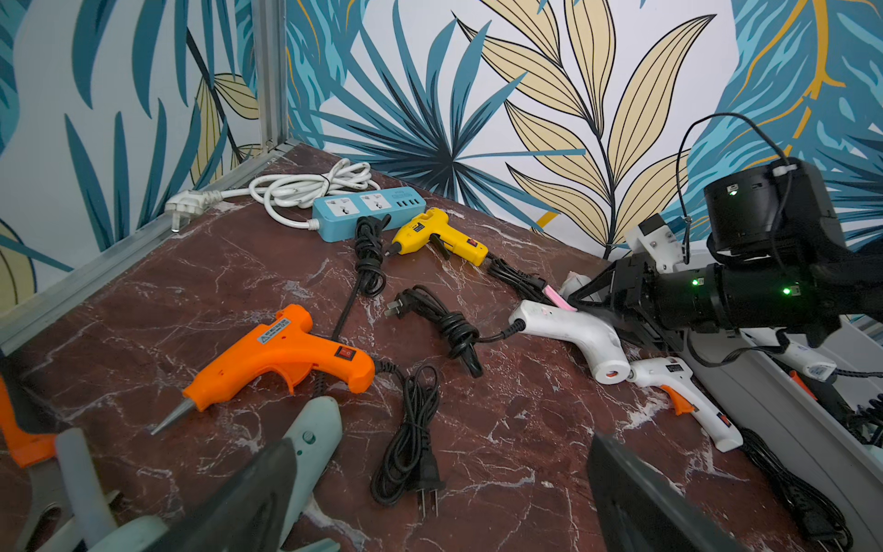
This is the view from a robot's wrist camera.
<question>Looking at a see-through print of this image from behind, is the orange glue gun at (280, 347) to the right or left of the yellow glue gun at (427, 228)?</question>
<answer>Right.</answer>
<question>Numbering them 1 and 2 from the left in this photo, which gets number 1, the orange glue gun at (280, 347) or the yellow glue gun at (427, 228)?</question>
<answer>The orange glue gun.</answer>
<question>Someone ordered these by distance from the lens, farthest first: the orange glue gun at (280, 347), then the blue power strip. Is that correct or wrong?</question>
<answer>Wrong.</answer>
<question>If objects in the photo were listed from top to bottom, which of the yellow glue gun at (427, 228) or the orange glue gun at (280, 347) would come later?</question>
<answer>The orange glue gun.</answer>
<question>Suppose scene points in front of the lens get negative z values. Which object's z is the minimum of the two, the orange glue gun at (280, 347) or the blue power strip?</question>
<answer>The blue power strip.</answer>
